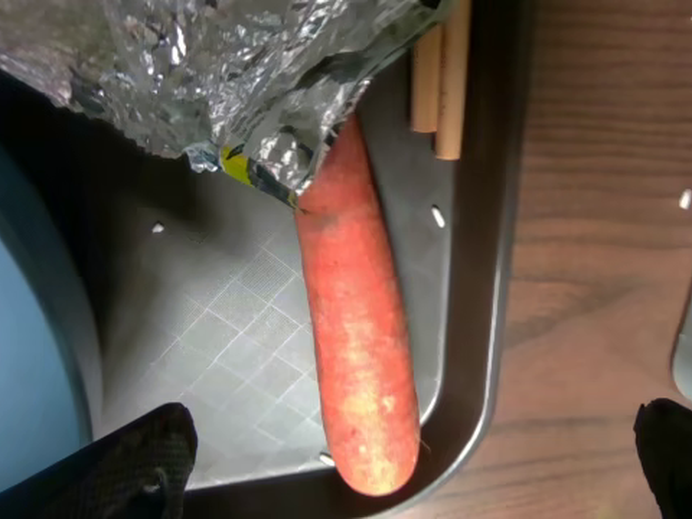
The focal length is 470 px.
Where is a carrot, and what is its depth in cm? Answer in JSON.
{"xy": [371, 413], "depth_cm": 12.9}
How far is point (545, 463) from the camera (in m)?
0.200
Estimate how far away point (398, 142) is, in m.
0.133
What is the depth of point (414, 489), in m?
0.165
